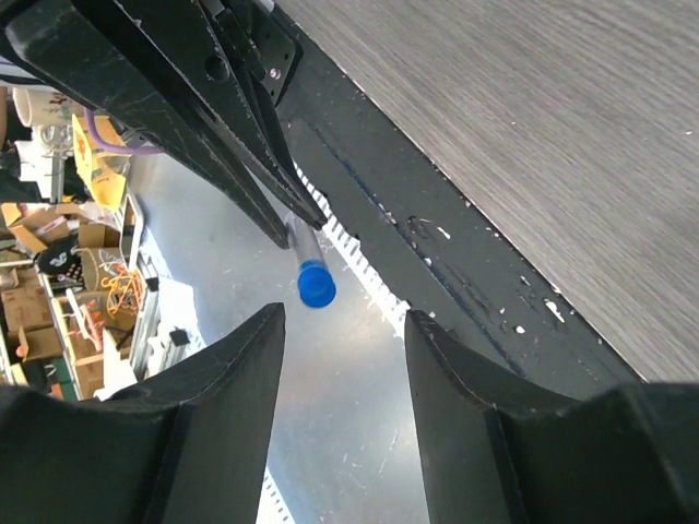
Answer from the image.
The blue cap seen at column 315, row 286 and point column 469, row 154 differ in depth, and the closer of them is the blue cap seen at column 315, row 286.
The distance from point column 442, row 489 to the blue cap seen at column 315, row 286 is 76 mm.
Point column 442, row 489 sits 88 mm from the camera.
The camera sees point column 273, row 508 at a depth of 579 mm.
The estimated depth of point column 524, row 253 from the camera is 281 mm.
The depth of point column 76, row 222 is 3805 mm.
